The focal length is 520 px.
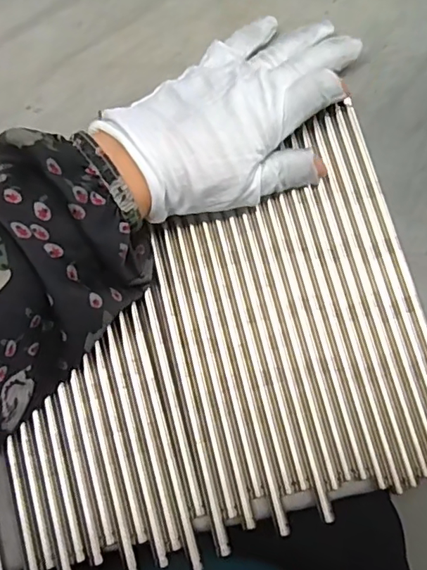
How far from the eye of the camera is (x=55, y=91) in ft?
1.11

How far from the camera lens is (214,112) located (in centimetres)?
27.3

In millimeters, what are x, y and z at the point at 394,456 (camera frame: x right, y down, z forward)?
(96, 90, 274)

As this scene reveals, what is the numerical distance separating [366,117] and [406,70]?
1.70 inches

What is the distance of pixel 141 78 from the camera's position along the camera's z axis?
1.108ft

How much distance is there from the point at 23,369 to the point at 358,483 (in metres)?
0.18

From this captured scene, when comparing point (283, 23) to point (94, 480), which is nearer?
point (94, 480)

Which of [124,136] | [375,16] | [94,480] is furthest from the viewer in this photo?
[375,16]

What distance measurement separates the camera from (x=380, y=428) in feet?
0.91

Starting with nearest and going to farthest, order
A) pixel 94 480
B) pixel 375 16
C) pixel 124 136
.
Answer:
pixel 124 136
pixel 94 480
pixel 375 16

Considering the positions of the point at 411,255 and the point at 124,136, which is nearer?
the point at 124,136

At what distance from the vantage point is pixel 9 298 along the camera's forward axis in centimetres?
22.9

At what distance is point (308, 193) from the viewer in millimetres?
303

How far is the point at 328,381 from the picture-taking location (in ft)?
0.93

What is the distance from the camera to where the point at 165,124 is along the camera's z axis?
27.0 centimetres

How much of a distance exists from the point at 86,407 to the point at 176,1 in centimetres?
26.6

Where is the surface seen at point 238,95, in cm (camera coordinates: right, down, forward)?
(1.4, -10.4, 27.8)

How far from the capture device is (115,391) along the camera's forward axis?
29.5 cm

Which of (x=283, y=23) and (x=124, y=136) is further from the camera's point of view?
(x=283, y=23)

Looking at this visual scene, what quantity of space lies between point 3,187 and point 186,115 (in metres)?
0.10

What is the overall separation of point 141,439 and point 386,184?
0.20 m

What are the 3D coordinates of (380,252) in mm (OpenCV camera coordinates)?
(96, -19, 292)

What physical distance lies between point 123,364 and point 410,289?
6.53 inches
